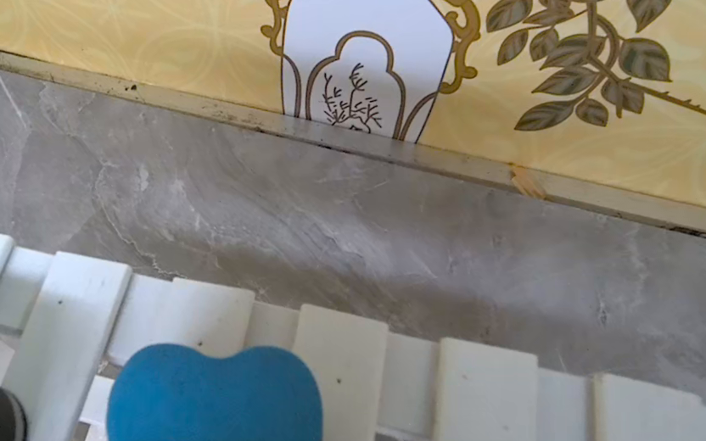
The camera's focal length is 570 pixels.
Tell which is farther away: point x=460, y=429 or point x=409, y=263.
[1] point x=409, y=263 [2] point x=460, y=429
Answer: 1
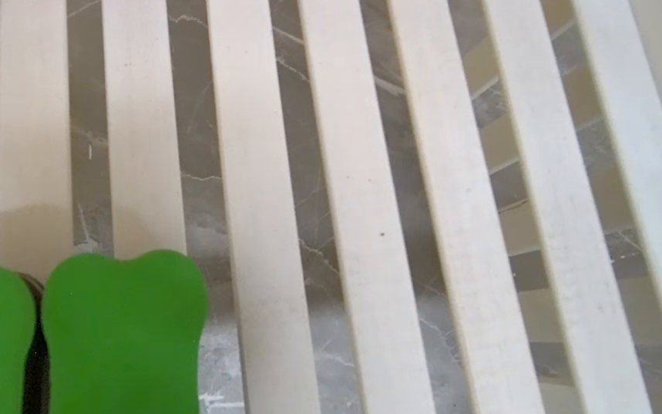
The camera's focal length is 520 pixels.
Tell which is farther away: point x=487, y=296 or point x=258, y=328.
[1] point x=258, y=328 [2] point x=487, y=296
Answer: 2
